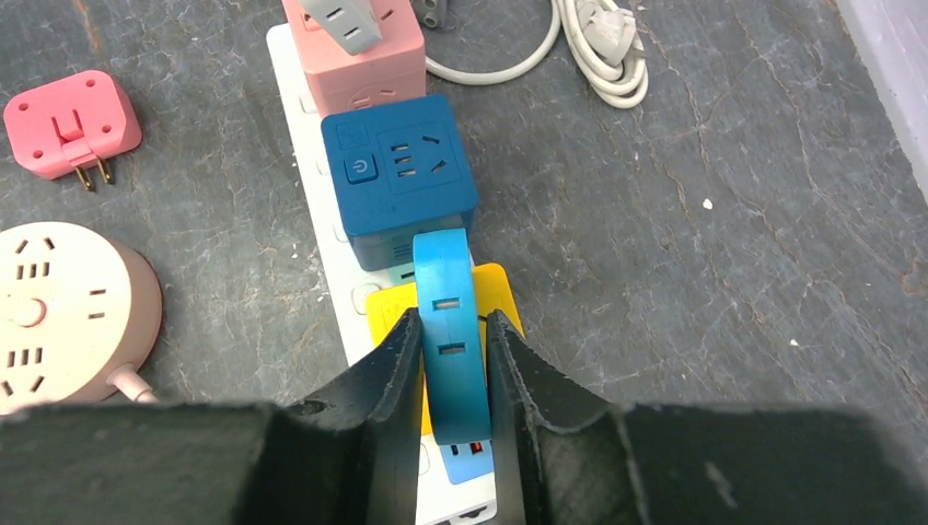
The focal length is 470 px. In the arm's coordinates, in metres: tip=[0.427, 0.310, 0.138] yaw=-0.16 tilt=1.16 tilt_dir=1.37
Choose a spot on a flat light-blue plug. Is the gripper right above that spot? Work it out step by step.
Flat light-blue plug: at (441, 275)
Where the gripper would land: (456, 317)
Error right in the picture: about -0.006 m
Error up in the picture: about 0.009 m
Picture right, in the arm's axes = (cos(yaw), sin(yaw)) = (cos(-0.16), sin(-0.16)) = (0.987, -0.159)
Picture up, in the arm's axes = (-sin(yaw), cos(yaw)) = (0.159, 0.987)
Move = error right * picture right + error up * picture up = -0.006 * (0.987, -0.159) + 0.009 * (0.159, 0.987) = (-0.004, 0.010) m
Goal = tip + move = (0.427, 0.310) + (-0.004, 0.010) = (0.423, 0.320) m
Distance to move = sqrt((-0.004)^2 + 0.010^2) = 0.011 m
Lined up (within 0.02 m)? 0.011 < 0.02, so yes
